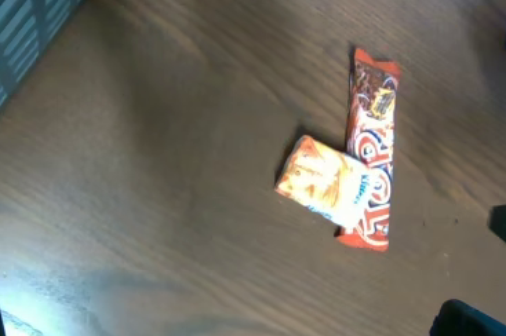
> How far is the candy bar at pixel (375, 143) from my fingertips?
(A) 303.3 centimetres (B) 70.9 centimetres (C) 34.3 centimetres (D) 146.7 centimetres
(C)
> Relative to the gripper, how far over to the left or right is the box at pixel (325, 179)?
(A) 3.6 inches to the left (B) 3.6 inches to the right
(B)
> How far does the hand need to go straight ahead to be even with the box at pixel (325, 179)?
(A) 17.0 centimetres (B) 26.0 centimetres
(B)
